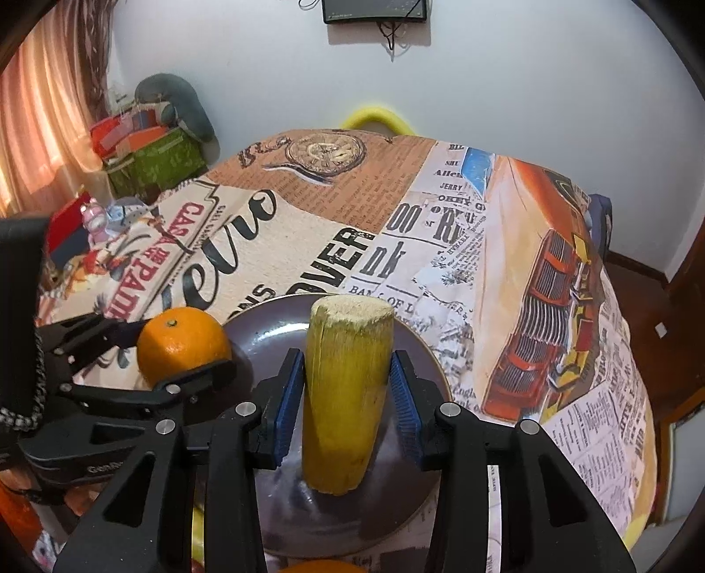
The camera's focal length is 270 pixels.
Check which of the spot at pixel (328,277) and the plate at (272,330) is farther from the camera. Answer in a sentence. The spot at pixel (328,277) is further.
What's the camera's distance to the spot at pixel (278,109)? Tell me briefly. About 1055 mm.
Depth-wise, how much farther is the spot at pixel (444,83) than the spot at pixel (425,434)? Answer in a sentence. Depth difference is 728 mm.
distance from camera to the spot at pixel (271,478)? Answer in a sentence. I'd estimate 142 mm.
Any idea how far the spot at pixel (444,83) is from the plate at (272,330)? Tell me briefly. 1132 mm or so.
